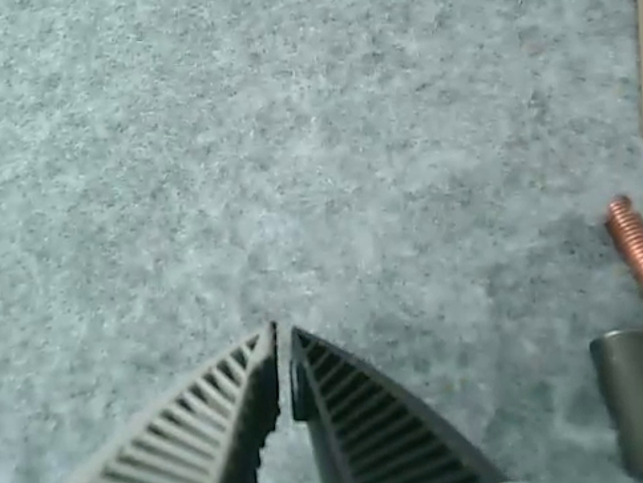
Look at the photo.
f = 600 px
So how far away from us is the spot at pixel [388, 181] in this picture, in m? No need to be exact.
About 0.19m from the camera.

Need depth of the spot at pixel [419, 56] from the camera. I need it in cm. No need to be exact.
The spot at pixel [419, 56] sits about 20cm away.

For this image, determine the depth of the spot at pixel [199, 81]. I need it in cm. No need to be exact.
The spot at pixel [199, 81] sits about 21cm away.

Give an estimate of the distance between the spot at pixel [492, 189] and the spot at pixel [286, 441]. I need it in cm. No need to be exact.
They're about 9cm apart.

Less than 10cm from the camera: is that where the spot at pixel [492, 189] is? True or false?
False

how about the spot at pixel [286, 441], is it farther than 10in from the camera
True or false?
False

